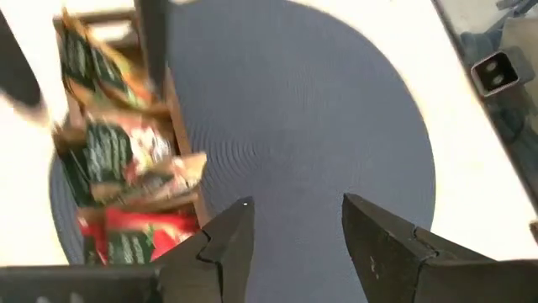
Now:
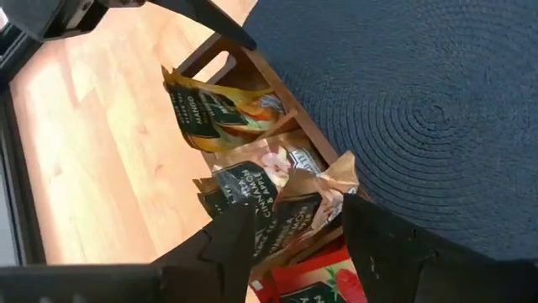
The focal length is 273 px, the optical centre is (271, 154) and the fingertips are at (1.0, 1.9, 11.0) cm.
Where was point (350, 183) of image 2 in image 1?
[195, 176]
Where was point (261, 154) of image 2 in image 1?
[132, 126]
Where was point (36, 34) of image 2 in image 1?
out of view
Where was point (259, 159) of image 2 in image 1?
[129, 129]
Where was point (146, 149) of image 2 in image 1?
out of view
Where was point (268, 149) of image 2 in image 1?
[139, 124]
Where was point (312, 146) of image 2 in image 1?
[174, 139]
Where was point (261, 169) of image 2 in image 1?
[127, 138]
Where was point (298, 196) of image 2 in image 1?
[162, 172]
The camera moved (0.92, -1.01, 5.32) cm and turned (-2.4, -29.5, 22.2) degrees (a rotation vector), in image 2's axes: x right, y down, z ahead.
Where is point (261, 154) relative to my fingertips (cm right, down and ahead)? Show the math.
In image 1: (132, 126)
Lens distortion: small, but there's too little parallax to triangulate reliably
Depth by eye ~ 16.7 cm
Right of the camera = (x - centre x) * depth / focal length = (261 - 271) * 16.7 / 273 = -0.6 cm
Down from the camera = (y - centre y) * depth / focal length = (154 - 154) * 16.7 / 273 = 0.0 cm
Offset = (right, down, depth) - fingertips = (-0.6, 0.0, 16.7) - (1.0, 1.9, 11.0) = (-1.6, -1.9, 5.7) cm
Would the fingertips close on that exact spot? no
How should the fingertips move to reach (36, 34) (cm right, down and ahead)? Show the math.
In image 1: out of view, so can't triangulate
Depth by eye ~ 11.5 cm
Right of the camera = (x - centre x) * depth / focal length = (36 - 271) * 11.5 / 273 = -9.9 cm
Down from the camera = (y - centre y) * depth / focal length = (34 - 154) * 11.5 / 273 = -5.1 cm
Offset = (right, down, depth) - fingertips = (-9.9, -5.1, 11.5) - (1.0, 1.9, 11.0) = (-10.9, -7.0, 0.5) cm
Would the fingertips close on that exact spot? no
